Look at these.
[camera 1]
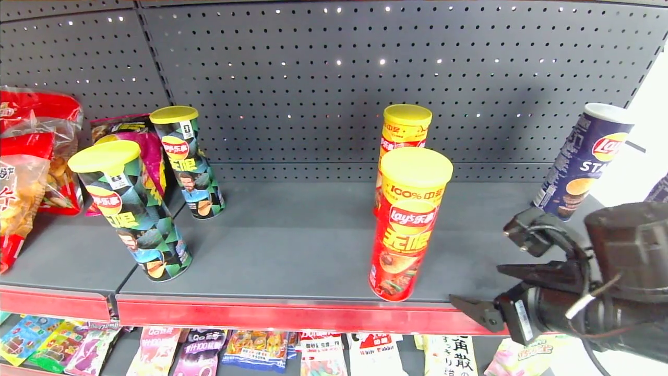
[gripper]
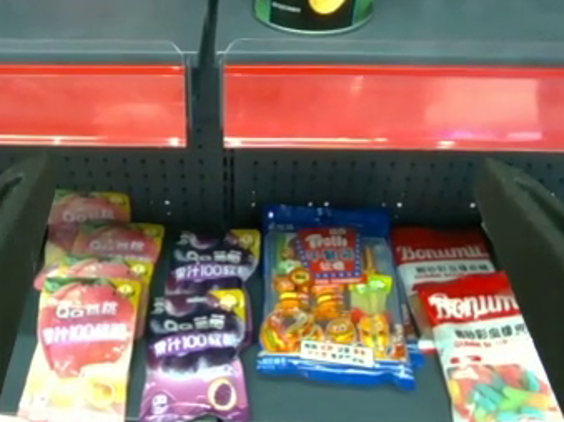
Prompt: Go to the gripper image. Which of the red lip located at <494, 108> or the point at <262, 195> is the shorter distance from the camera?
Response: the red lip located at <494, 108>

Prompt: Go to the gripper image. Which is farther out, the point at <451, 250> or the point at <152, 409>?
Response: the point at <451, 250>

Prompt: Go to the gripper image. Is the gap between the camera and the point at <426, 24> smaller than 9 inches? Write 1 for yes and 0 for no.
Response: 0

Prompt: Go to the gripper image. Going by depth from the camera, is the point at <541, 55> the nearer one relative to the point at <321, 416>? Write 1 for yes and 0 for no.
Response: 1

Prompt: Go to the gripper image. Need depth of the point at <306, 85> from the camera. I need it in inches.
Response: 9.9 inches

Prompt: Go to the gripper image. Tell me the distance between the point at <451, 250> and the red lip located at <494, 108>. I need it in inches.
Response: 18.2 inches

